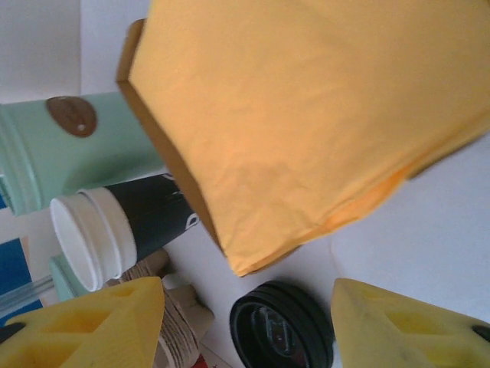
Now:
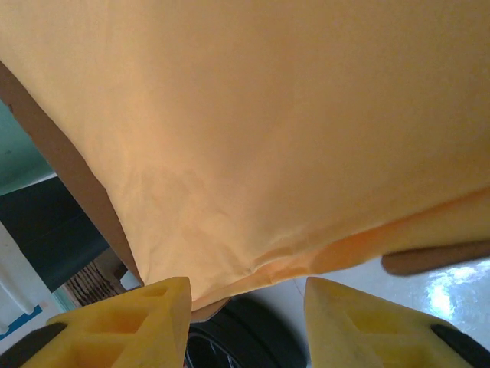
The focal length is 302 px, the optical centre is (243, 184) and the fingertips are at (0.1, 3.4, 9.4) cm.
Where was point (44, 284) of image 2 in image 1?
[136, 253]
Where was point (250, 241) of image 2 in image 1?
[321, 202]
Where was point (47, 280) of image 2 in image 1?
[141, 250]
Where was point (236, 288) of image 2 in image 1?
[305, 238]
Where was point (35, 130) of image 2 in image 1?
[155, 138]
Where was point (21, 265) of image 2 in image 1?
[128, 233]
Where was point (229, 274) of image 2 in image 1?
[301, 228]
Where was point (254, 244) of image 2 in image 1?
[324, 203]
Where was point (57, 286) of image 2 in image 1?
[146, 255]
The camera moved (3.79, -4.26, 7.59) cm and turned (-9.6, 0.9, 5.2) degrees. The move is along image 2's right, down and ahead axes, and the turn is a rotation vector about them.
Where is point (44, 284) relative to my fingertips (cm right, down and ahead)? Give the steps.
Match in image 1: (136, 253)
Lens distortion: small
Corrected for the turn = (136, 253) rotated by (9.6, -0.9, -5.2) degrees = (138, 211)
Parallax in x = 138 - 44 = 94 px
Pixels from centre = 138 - 243 = -105 px
Depth = (focal length × move right - pixels from centre × move ahead) / parallax = (302 × 3.79 - (-105) × 7.59) / 94 = (1144.58 - (-796.95)) / 94 = 1941.53 / 94 = 20.7 cm
Right of the camera ≈ -13.9 cm
Down from the camera ≈ 6.9 cm
From the fingertips = (right, down, depth) - fingertips = (-13.9, 6.9, 20.7) - (0.1, 3.4, 9.4) = (-14.0, 3.5, 11.3) cm
Between the fingers? no
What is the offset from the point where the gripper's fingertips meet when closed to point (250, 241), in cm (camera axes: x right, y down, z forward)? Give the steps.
Match in image 1: (321, 202)
Lens distortion: small
Corrected for the turn = (321, 202) rotated by (9.6, -0.9, -5.2) degrees = (315, 144)
Parallax in y = 144 - 241 = -97 px
Pixels from centre = 144 - 184 = -40 px
Depth = (focal length × move down - pixels from centre × move ahead) / parallax = (302 × (-4.26) - (-40) × 7.59) / (-97) = (-1286.52 - (-303.6)) / (-97) = -982.92 / (-97) = 10.1 cm
Right of the camera = (x - centre x) × depth / focal length = (250 - 243) × 10.1 / 302 = 0.2 cm
Down from the camera = (y - centre y) × depth / focal length = (241 - 184) × 10.1 / 302 = 1.9 cm
From the fingertips = (right, down, depth) - fingertips = (0.2, 1.9, 10.1) - (0.1, 3.4, 9.4) = (0.1, -1.5, 0.7) cm
Between the fingers? maybe
